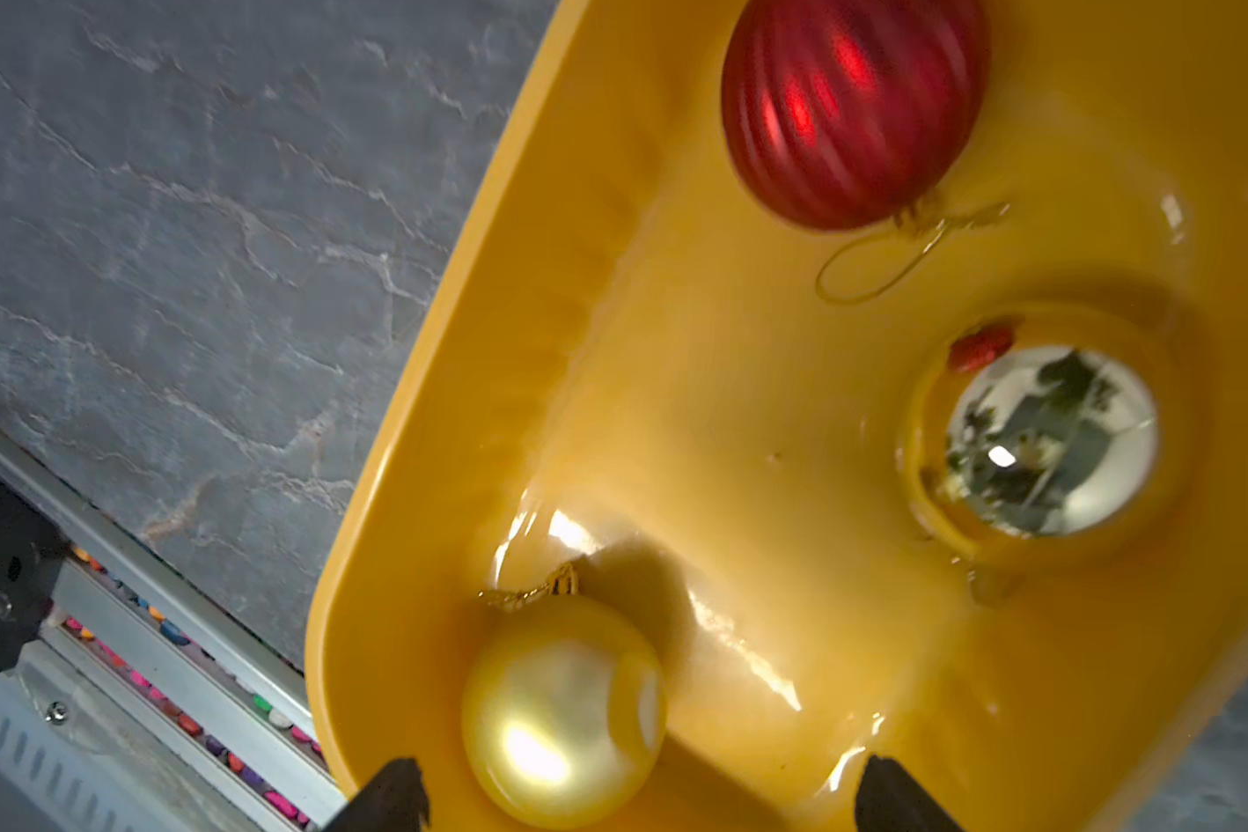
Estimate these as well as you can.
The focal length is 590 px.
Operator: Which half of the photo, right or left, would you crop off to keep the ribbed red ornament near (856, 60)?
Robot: left
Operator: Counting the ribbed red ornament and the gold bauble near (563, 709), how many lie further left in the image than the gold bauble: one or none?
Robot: none
